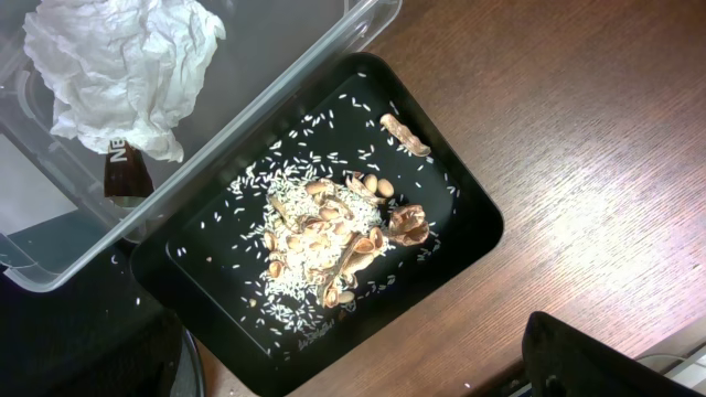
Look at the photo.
Would you say the tissue seen at (118, 51) is less than 50 cm from the gripper's fingertips?
Yes.
